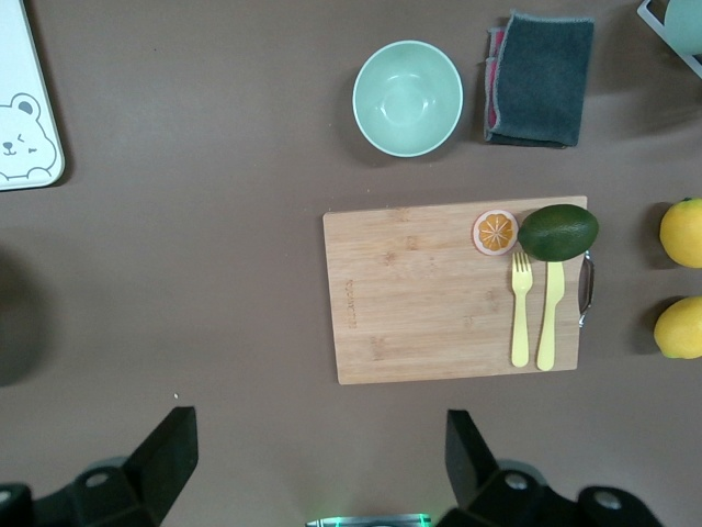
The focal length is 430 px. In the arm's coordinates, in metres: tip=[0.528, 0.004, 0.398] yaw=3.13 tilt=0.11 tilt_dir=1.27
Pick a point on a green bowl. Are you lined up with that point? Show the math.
Green bowl: pixel (408, 90)
Where the gripper would land: (351, 246)
Offset right in the image ≈ 0.069 m
Offset up in the image ≈ 0.185 m
Image right, in the arm's axes = (cos(yaw), sin(yaw)) = (cos(3.13), sin(3.13)) = (-1.000, 0.012)
Image up, in the arm's axes = (-sin(yaw), cos(yaw)) = (-0.012, -1.000)
Move = offset right * image right + offset up * image up = 0.069 * (-1.000, 0.012) + 0.185 * (-0.012, -1.000) = (-0.071, -0.184) m
Target = tip + move = (0.528, 0.004) + (-0.071, -0.184) = (0.457, -0.180) m
Length of the move = sqrt((-0.071)^2 + (-0.184)^2) = 0.197 m
Lined up (within 0.02 m)? 0.197 >= 0.02, so no
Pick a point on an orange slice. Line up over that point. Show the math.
Orange slice: pixel (496, 225)
Where the gripper would land: (351, 246)
Offset right in the image ≈ 0.181 m
Offset up in the image ≈ 0.025 m
Image right, in the arm's axes = (cos(yaw), sin(yaw)) = (cos(3.13), sin(3.13)) = (-1.000, 0.012)
Image up, in the arm's axes = (-sin(yaw), cos(yaw)) = (-0.012, -1.000)
Move = offset right * image right + offset up * image up = 0.181 * (-1.000, 0.012) + 0.025 * (-0.012, -1.000) = (-0.181, -0.023) m
Target = tip + move = (0.528, 0.004) + (-0.181, -0.023) = (0.347, -0.019) m
Length of the move = sqrt((-0.181)^2 + (-0.023)^2) = 0.182 m
Lined up to begin with (within 0.02 m)? 0.182 >= 0.02, so no
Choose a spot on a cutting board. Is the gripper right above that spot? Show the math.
Cutting board: pixel (422, 304)
Where the gripper would land: (351, 246)
Offset right in the image ≈ 0.093 m
Offset up in the image ≈ -0.079 m
Image right, in the arm's axes = (cos(yaw), sin(yaw)) = (cos(3.13), sin(3.13)) = (-1.000, 0.012)
Image up, in the arm's axes = (-sin(yaw), cos(yaw)) = (-0.012, -1.000)
Move = offset right * image right + offset up * image up = 0.093 * (-1.000, 0.012) + (-0.079) * (-0.012, -1.000) = (-0.092, 0.080) m
Target = tip + move = (0.528, 0.004) + (-0.092, 0.080) = (0.436, 0.084) m
Length of the move = sqrt((-0.092)^2 + 0.080^2) = 0.122 m
Lined up (within 0.02 m)? 0.122 >= 0.02, so no
